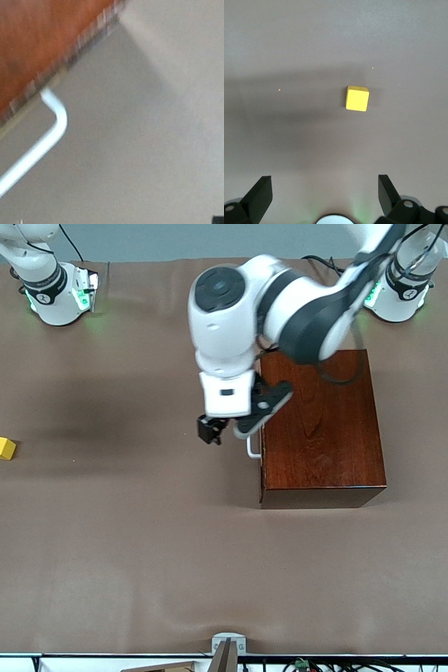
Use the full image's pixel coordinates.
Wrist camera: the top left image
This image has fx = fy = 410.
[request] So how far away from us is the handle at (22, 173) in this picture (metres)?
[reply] 0.465
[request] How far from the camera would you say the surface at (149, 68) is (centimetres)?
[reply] 45.8
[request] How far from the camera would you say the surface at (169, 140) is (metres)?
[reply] 0.468
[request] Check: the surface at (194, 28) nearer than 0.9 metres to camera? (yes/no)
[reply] Yes.
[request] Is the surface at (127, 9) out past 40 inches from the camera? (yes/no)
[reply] No.
